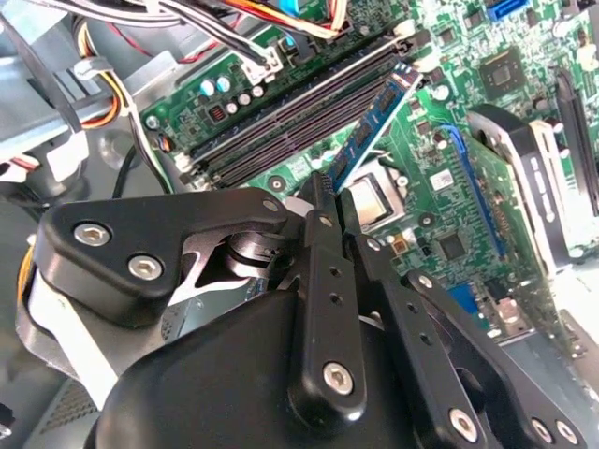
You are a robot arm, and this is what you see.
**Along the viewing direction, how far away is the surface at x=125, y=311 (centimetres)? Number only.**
7.0

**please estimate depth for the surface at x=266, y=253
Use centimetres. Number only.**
11.7

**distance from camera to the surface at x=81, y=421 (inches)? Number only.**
6.7

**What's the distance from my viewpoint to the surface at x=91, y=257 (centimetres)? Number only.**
6.9

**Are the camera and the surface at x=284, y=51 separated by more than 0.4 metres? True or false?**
False.

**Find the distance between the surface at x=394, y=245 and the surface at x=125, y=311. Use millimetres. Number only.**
215

